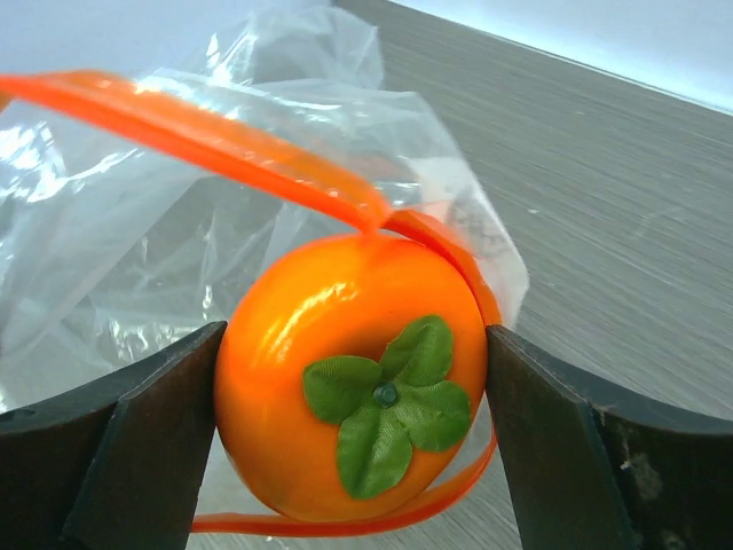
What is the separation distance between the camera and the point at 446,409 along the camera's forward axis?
125mm

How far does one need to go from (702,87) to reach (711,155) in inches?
4.12

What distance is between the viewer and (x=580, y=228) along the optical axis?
1.219 feet

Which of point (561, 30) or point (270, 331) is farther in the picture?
point (561, 30)

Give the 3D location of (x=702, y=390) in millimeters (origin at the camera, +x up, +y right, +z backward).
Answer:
(-70, 219, -285)

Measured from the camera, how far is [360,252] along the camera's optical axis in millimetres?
126

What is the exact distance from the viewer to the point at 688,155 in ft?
1.309

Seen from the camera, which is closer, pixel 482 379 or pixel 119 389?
pixel 119 389

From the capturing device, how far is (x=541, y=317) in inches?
13.02

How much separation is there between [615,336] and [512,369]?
0.787 ft

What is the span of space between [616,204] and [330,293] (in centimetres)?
35.2

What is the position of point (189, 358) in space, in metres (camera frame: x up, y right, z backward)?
(-0.020, -0.044, -0.115)

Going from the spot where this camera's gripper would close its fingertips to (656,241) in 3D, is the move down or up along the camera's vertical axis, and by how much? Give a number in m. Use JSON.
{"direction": "up", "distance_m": 0.049}

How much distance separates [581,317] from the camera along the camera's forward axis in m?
0.326

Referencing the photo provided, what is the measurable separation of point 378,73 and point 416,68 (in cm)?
4.7

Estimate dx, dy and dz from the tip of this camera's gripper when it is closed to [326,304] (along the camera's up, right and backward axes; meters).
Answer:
(0.012, -0.006, 0.032)

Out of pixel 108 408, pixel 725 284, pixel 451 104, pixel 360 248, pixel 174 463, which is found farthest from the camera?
pixel 451 104

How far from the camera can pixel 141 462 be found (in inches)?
3.55

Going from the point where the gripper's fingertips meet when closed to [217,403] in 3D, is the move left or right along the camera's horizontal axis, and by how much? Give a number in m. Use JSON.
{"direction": "left", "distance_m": 0.038}

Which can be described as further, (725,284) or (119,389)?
(725,284)

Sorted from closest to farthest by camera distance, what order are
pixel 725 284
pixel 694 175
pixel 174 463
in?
pixel 174 463
pixel 725 284
pixel 694 175

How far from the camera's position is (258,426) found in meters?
0.116

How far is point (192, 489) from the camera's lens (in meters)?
0.118

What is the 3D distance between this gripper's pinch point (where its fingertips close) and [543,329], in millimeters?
223

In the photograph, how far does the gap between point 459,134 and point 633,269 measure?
21.5 centimetres

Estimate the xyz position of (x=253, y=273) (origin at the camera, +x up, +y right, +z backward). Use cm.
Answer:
(0.6, -9.7, -40.8)
